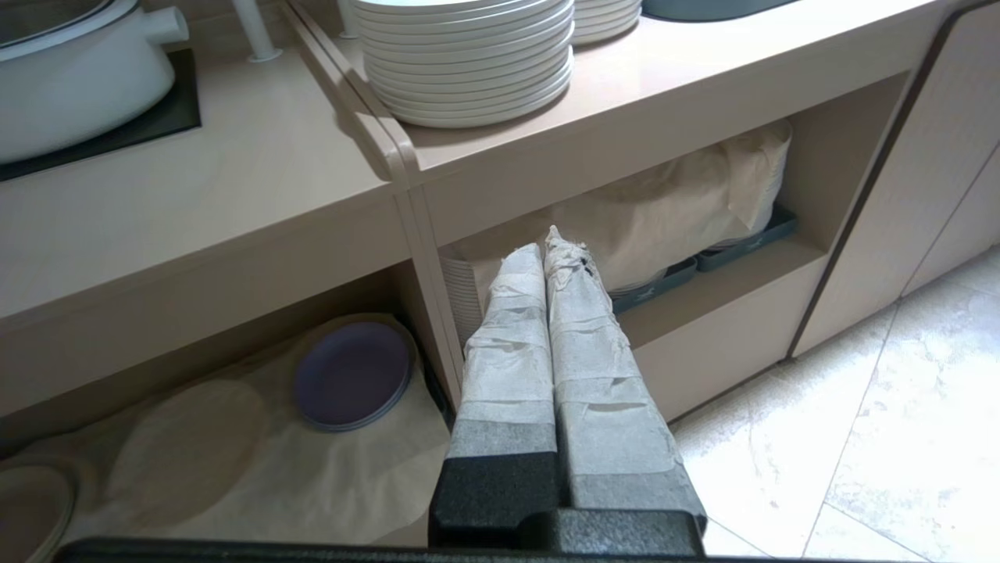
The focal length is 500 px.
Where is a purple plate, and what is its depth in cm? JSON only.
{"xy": [352, 374], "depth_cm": 79.7}
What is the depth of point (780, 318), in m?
1.072
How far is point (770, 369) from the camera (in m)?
1.205
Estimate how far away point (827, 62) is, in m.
0.659
